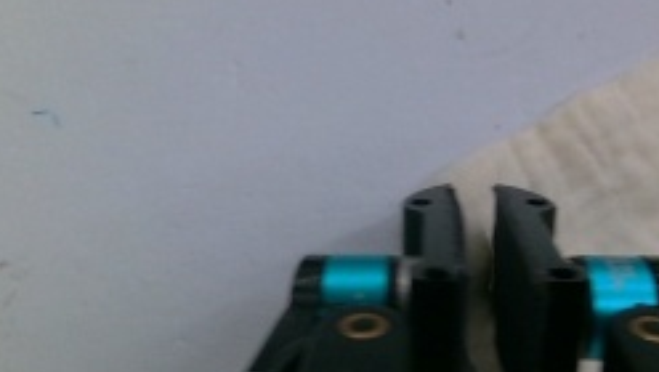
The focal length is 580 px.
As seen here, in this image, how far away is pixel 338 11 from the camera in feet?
0.499

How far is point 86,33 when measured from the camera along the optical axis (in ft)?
0.490

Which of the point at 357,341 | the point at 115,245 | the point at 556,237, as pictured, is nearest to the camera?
the point at 357,341

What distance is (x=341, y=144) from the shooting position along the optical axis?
13.0 centimetres

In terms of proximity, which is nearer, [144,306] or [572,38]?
[144,306]

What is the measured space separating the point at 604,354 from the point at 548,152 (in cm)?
5.6

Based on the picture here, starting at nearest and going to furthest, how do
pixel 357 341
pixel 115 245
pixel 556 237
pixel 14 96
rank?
pixel 357 341, pixel 556 237, pixel 115 245, pixel 14 96

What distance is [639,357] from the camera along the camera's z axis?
59mm

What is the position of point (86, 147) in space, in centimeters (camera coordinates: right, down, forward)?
(-5.1, -0.8, 13.1)

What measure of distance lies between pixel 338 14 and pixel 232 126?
0.043 metres

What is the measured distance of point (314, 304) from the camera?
0.077 m

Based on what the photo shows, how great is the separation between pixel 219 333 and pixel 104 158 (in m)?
0.047

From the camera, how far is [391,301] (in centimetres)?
7.5

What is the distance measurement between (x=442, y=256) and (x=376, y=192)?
0.048 m

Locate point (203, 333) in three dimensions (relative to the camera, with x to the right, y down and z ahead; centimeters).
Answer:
(-2.2, 2.7, 10.9)

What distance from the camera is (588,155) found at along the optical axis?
110mm

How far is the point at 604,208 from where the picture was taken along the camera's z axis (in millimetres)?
101

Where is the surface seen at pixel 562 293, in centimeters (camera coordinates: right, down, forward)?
(2.9, 1.4, 6.9)

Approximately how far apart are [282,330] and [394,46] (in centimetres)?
9.1

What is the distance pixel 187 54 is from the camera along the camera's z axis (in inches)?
5.71

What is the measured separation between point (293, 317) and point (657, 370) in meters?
0.044

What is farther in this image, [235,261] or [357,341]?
[235,261]
